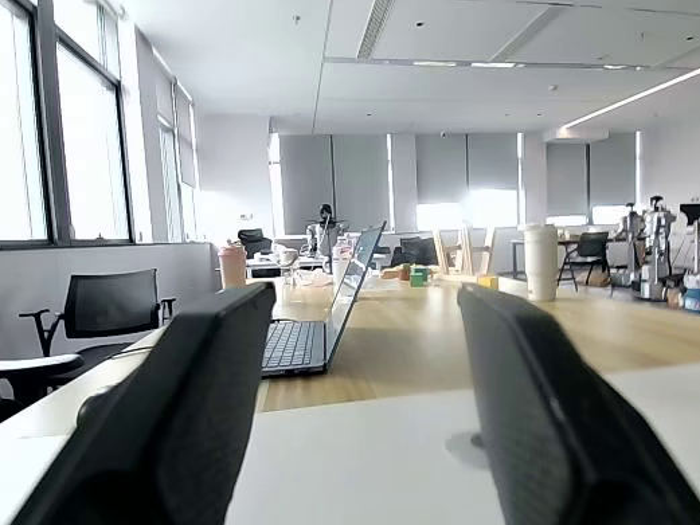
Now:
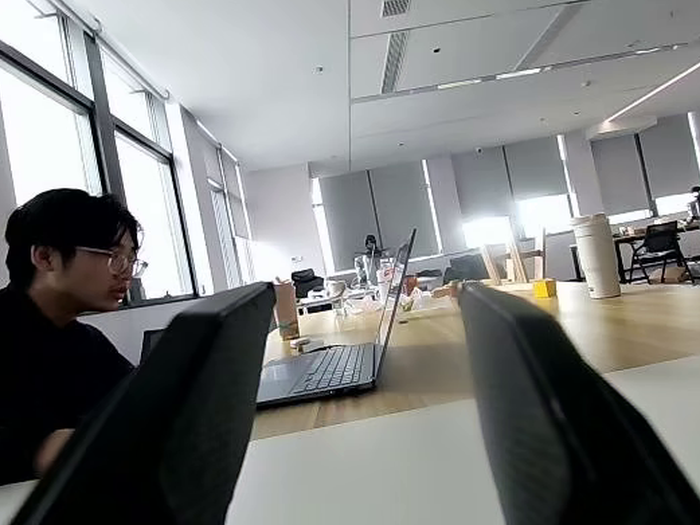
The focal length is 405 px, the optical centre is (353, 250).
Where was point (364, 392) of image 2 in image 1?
[314, 375]
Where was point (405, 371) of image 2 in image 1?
[354, 355]
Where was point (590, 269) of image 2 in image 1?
[533, 273]
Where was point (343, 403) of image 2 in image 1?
[292, 384]
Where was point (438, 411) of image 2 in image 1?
[389, 405]
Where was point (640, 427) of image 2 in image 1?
on the gripper
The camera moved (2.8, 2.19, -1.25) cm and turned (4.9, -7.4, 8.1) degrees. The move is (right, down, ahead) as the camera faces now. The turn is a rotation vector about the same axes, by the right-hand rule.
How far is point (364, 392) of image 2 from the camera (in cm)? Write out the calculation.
In image 1: (314, 375)
Lens distortion: small
Corrected for the turn = (314, 375) rotated by (-4.9, 7.4, -8.1) degrees = (387, 414)
Shift in x = 387 − 364 = 23 px
Pixels from centre = 387 − 353 = 34 px
Depth = (focal length × move right − pixels from centre × move ahead) ÷ shift = (405 × 2.8 − 34 × (-1.25)) ÷ 23 = (1134 − (-42.5)) ÷ 23 = 1176.5 ÷ 23 = 51.2 cm
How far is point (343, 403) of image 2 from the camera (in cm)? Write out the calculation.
In image 1: (292, 384)
Lens distortion: small
Corrected for the turn = (292, 384) rotated by (-4.9, 7.4, -8.1) degrees = (366, 426)
Shift in x = 366 − 343 = 23 px
Pixels from centre = 366 − 353 = 13 px
Depth = (focal length × move right − pixels from centre × move ahead) ÷ shift = (405 × 2.8 − 13 × (-1.25)) ÷ 23 = (1134 − (-16.25)) ÷ 23 = 1150.25 ÷ 23 = 50.0 cm
